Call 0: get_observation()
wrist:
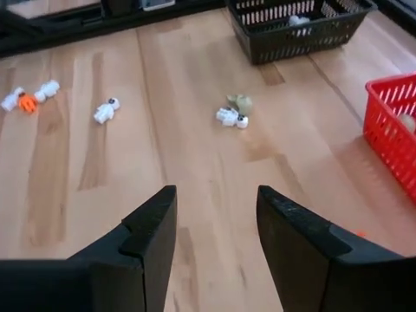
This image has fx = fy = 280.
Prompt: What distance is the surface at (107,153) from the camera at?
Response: 11.9 inches.

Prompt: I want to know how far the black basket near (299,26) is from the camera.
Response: 12.8 inches.

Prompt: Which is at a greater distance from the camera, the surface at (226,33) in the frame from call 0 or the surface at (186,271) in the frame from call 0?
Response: The surface at (226,33) in the frame from call 0.

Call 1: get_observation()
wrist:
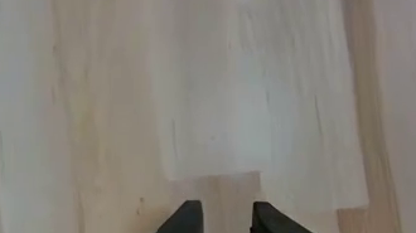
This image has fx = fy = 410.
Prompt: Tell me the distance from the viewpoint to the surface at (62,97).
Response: 7.9 inches.

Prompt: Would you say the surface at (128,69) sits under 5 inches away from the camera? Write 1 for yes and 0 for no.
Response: 0

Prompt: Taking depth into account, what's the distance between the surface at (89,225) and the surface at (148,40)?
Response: 3.6 inches.

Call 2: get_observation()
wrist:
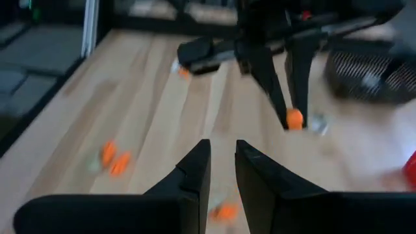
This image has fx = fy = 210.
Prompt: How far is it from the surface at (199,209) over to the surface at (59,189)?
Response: 11.3 inches.

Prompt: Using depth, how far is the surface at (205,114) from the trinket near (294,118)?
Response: 7.9 inches.

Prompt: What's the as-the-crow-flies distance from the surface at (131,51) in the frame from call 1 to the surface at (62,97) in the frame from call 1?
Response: 1.6 inches.

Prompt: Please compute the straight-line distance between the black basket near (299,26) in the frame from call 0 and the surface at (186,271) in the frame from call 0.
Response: 11.3 inches.

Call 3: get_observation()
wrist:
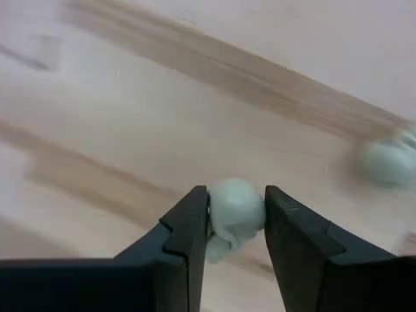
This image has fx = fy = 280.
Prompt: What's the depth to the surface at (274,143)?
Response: 5.0 inches.

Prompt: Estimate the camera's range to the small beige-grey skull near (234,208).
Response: 3.8 inches.

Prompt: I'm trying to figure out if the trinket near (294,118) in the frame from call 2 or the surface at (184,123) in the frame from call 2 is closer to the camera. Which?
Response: The trinket near (294,118) in the frame from call 2.

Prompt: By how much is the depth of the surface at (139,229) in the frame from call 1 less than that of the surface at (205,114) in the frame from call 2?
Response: 7.0 inches.

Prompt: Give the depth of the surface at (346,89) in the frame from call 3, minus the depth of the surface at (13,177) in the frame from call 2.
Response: -6.3 inches.

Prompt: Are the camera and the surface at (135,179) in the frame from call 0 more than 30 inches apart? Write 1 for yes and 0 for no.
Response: 0

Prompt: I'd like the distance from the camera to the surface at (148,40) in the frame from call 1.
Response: 7.6 inches.

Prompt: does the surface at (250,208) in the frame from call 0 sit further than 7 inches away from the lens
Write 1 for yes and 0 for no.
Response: 1

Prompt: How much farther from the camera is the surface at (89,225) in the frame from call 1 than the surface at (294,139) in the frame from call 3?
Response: 2.7 inches.

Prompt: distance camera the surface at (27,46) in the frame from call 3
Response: 5.4 inches.

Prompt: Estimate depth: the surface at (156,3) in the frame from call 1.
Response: 7.7 inches.

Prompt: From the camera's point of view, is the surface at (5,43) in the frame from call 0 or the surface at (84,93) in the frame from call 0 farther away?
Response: The surface at (5,43) in the frame from call 0.

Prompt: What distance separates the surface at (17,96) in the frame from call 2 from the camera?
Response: 14.8 inches.

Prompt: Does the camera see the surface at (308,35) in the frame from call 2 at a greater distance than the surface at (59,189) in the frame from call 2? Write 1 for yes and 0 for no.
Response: 0

